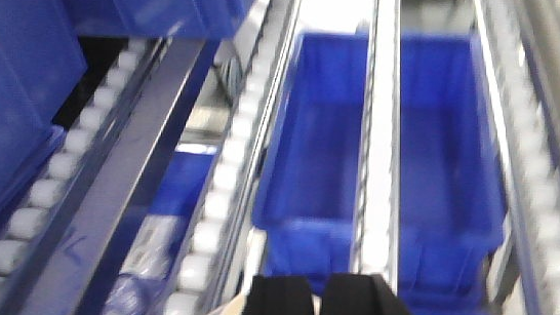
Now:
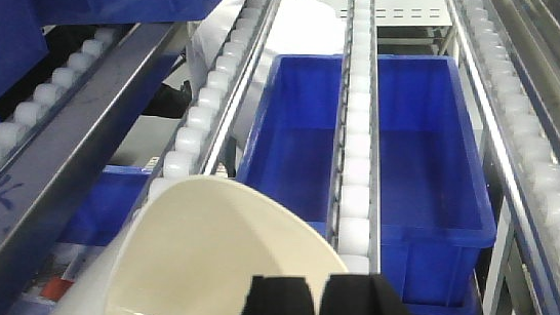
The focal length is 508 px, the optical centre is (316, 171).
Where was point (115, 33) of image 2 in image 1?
[148, 39]
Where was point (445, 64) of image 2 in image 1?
[467, 45]
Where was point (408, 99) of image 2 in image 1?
[430, 75]
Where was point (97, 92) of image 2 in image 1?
[141, 128]
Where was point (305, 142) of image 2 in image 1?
[326, 118]
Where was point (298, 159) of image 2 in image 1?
[320, 137]
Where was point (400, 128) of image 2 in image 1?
[420, 103]
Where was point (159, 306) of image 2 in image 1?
out of view
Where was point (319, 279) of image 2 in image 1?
out of view
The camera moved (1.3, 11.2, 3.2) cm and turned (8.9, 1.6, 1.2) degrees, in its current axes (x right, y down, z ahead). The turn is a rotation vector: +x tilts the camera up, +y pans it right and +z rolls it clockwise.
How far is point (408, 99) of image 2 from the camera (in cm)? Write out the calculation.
Same point in image 1: (430, 75)
Lens distortion: small
Corrected for the turn = (430, 75) rotated by (-8.9, -1.6, -1.2) degrees = (412, 153)
Shift in y = 153 - 99 = 54 px
Pixels from centre = 153 - 171 = -18 px
Depth = (focal length * move down - pixels from centre * move ahead) / shift = (508 * 11.2 - (-18) * 3.2) / 54 = (5689.6 - (-57.6)) / 54 = 5747.2 / 54 = 106.4 cm
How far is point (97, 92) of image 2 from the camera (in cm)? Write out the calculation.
Same point in image 1: (141, 128)
Lens distortion: small
Corrected for the turn = (141, 128) rotated by (-8.9, -1.6, -1.2) degrees = (125, 211)
Shift in y = 211 - 92 = 119 px
Pixels from centre = 211 - 171 = 40 px
Depth = (focal length * move down - pixels from centre * move ahead) / shift = (508 * 11.2 - 40 * 3.2) / 119 = (5689.6 - 128) / 119 = 5561.6 / 119 = 46.7 cm
